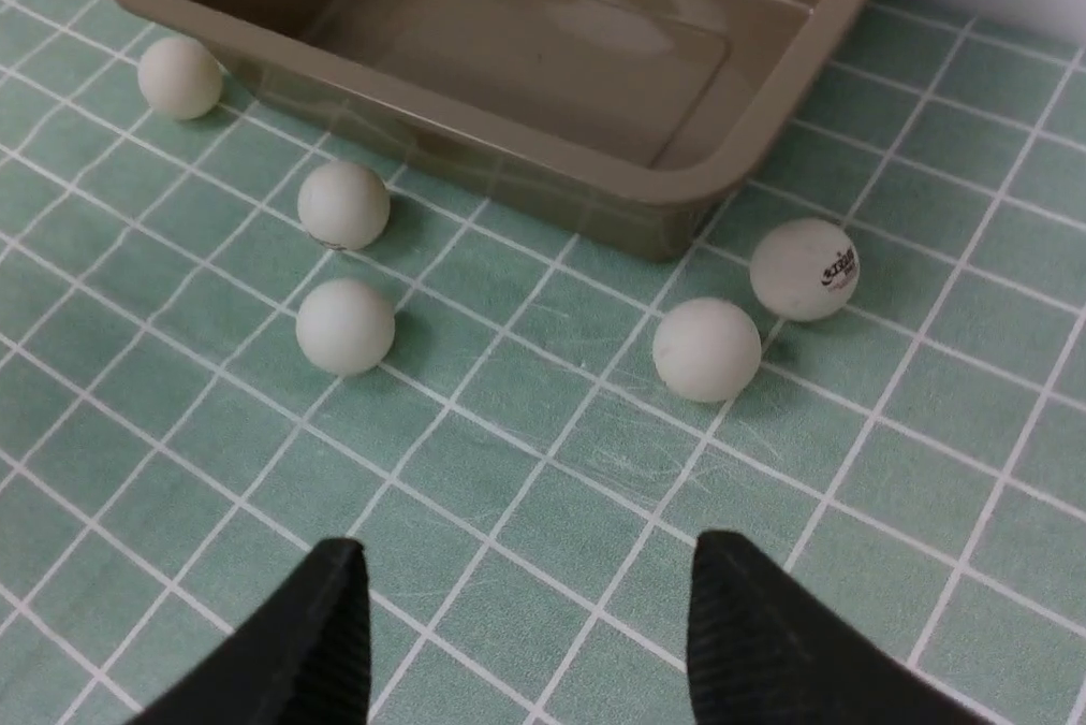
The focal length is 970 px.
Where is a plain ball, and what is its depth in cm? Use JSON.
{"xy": [347, 320], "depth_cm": 34.2}
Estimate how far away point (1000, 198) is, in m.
0.324
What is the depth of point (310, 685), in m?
0.090
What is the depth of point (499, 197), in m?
0.357
